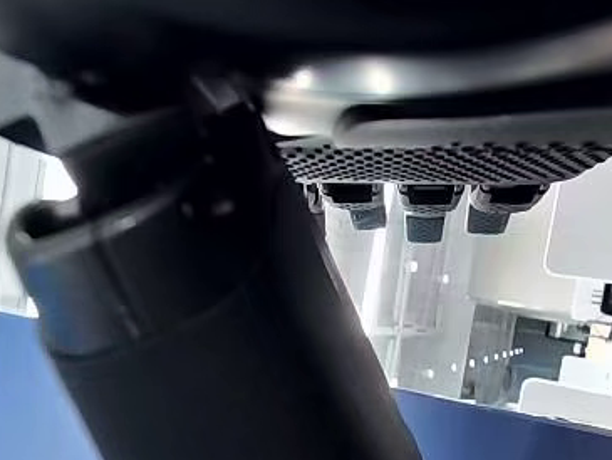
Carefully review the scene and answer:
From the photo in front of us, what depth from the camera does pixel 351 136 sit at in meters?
0.061

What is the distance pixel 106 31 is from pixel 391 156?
0.137 feet

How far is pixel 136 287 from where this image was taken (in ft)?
0.168

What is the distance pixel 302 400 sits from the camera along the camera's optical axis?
57 mm

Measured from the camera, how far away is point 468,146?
7.1cm

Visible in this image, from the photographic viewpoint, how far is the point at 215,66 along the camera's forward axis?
2.04 inches

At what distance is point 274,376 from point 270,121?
0.094 ft

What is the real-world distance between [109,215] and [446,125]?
0.121 feet

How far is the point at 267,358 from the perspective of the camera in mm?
55

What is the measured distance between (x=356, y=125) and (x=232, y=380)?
3.2 centimetres

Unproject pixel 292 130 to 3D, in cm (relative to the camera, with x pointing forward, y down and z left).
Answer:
(6.1, -1.1, 0.1)

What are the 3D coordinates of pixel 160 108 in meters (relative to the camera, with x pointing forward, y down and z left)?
(0.052, -0.011, 0.014)

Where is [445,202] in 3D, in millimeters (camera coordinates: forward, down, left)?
(129, -7, -36)

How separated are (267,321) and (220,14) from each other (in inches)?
1.17

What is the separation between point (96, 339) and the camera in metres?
0.053

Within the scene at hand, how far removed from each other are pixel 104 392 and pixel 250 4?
0.134 feet

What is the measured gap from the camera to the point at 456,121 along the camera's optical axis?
5.7cm

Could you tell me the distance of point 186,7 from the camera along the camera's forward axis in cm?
4.7
